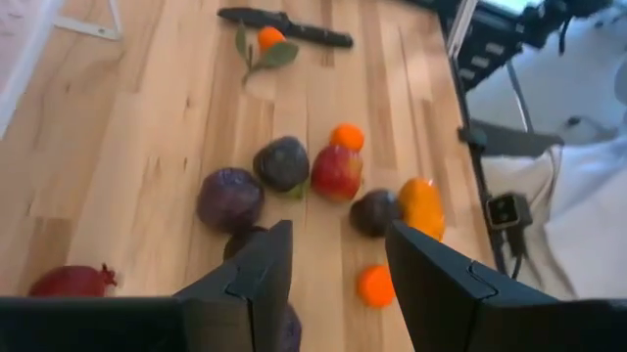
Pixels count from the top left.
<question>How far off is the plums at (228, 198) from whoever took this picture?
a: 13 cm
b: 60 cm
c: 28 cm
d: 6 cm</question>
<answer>c</answer>
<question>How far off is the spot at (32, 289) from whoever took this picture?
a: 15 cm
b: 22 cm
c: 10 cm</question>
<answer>b</answer>
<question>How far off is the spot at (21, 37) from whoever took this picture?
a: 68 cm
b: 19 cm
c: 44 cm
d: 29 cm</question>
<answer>b</answer>
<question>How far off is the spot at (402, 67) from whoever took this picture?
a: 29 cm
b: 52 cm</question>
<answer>b</answer>
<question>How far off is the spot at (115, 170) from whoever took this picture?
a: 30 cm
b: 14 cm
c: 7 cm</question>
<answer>a</answer>
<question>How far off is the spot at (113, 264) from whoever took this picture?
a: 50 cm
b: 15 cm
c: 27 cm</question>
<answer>c</answer>
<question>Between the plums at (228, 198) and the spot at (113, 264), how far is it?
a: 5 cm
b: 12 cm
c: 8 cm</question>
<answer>b</answer>
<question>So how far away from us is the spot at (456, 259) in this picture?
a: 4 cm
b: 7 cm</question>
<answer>b</answer>
